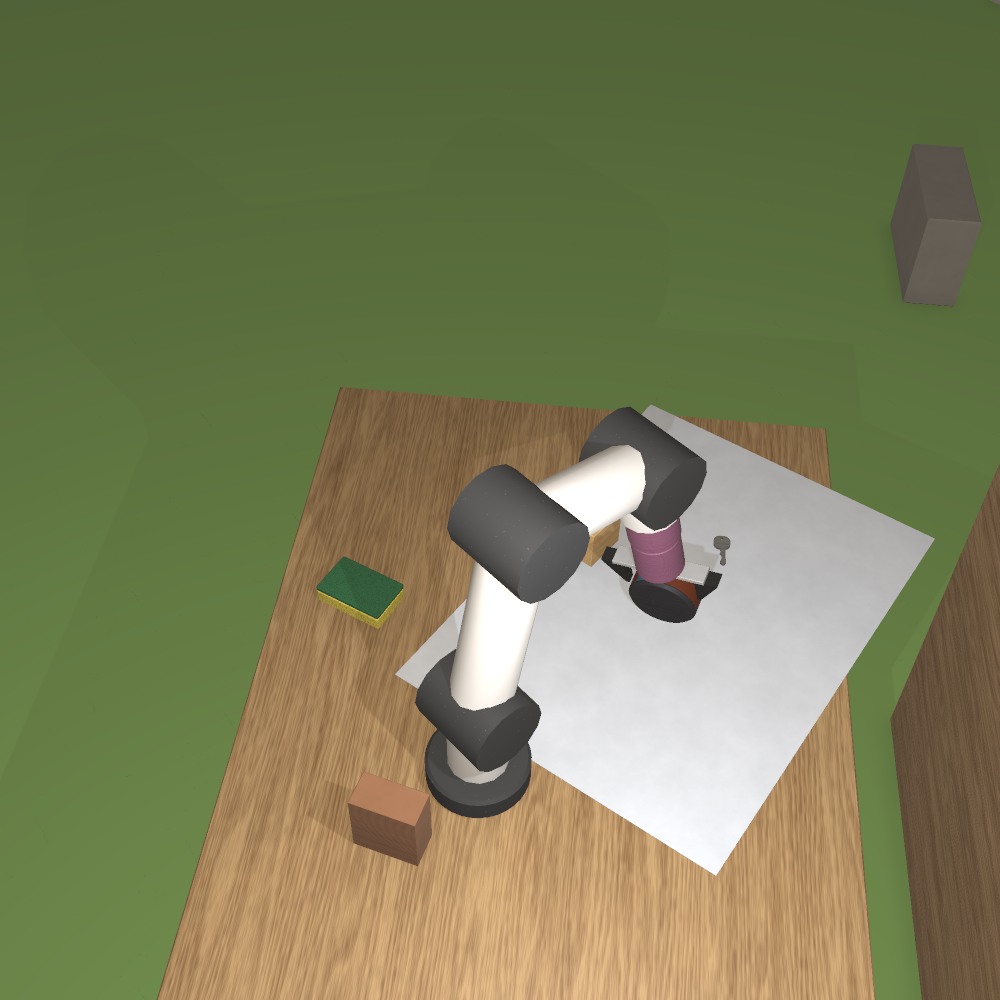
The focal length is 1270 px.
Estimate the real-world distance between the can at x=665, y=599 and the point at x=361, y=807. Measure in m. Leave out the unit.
0.44

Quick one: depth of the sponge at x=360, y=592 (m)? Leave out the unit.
1.60

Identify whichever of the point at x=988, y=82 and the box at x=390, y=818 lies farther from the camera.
point at x=988, y=82

